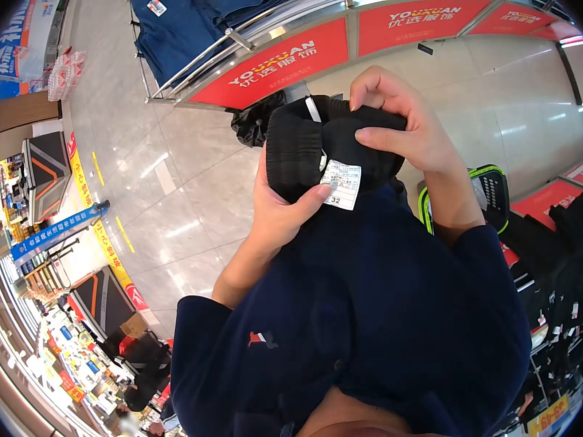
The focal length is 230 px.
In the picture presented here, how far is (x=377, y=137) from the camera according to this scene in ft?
0.561

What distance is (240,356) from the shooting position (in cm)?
20.5

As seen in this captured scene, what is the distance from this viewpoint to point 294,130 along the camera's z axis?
18.3 centimetres

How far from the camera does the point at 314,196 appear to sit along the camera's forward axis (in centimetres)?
20.2

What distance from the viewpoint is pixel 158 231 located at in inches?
83.83

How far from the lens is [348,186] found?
201 mm

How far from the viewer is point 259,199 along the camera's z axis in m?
0.231

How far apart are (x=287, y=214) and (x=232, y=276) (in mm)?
170

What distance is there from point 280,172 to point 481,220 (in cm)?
29.9

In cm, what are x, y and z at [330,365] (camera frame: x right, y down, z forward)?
(3.6, 13.6, 17.3)

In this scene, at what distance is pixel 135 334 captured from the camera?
114.87 inches

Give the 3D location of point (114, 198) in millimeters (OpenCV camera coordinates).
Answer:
(-2315, -269, 2266)

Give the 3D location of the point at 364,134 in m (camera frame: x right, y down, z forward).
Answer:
(0.063, -0.072, 0.177)

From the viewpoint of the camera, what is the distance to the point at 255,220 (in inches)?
9.88
